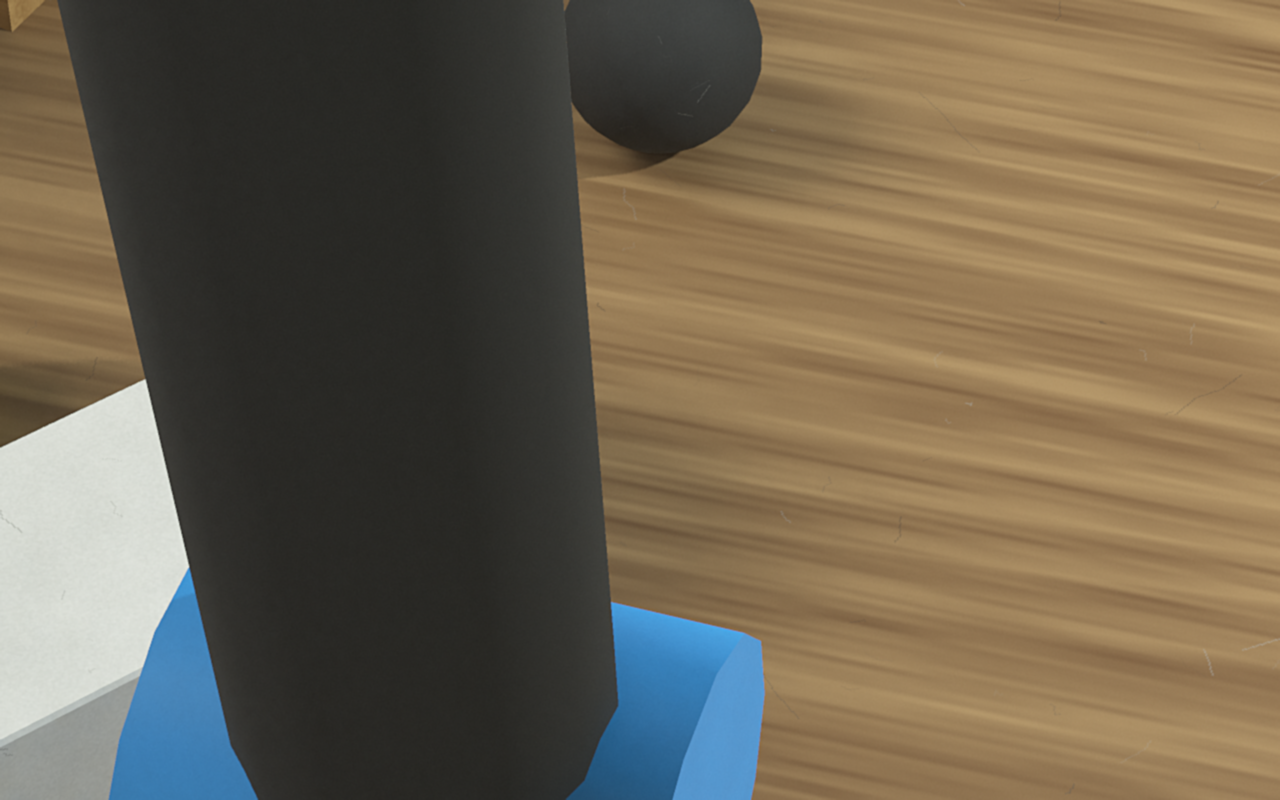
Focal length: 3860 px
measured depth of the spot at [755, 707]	52.6 centimetres
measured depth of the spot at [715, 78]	78.6 centimetres
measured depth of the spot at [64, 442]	67.1 centimetres
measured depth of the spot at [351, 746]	45.7 centimetres
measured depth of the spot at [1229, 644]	71.4 centimetres
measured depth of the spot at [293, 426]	40.6 centimetres
